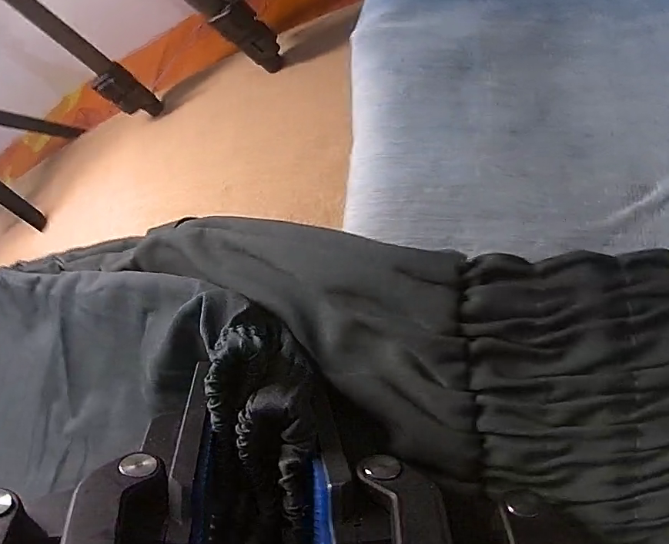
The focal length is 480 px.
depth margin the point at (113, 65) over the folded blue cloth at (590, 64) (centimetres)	13.8
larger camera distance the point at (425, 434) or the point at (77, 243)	point at (77, 243)
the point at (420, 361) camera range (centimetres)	10.3
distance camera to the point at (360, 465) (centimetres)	8.3
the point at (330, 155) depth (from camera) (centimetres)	19.7
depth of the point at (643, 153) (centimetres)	10.7
